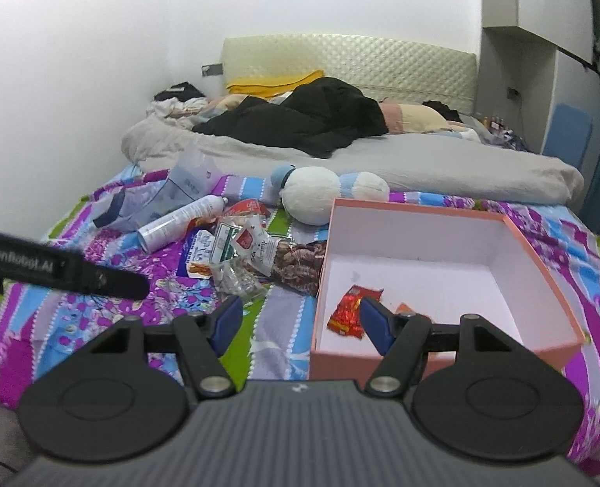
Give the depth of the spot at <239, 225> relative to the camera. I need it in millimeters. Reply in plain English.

The spot at <239, 225> has a depth from the camera of 568 mm.

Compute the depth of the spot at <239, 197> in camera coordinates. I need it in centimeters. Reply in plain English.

The distance from the camera to the spot at <239, 197> is 69.1 cm.

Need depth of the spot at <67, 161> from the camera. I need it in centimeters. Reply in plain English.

From the viewpoint of this photo, the spot at <67, 161> is 106.6 cm away.

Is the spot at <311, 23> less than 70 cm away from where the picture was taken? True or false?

false

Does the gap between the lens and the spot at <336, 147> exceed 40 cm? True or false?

true

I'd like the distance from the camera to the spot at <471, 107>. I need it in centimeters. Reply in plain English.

Along the camera's viewing axis, the spot at <471, 107> is 168.8 cm out.

